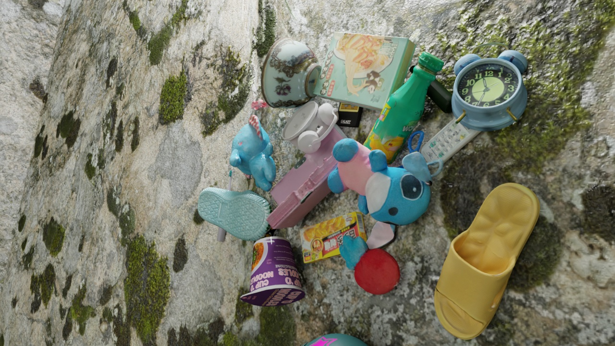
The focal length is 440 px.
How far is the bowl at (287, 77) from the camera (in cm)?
98.4
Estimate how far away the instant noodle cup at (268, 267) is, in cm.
95.0
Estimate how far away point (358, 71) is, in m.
0.887
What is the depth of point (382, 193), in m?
0.753
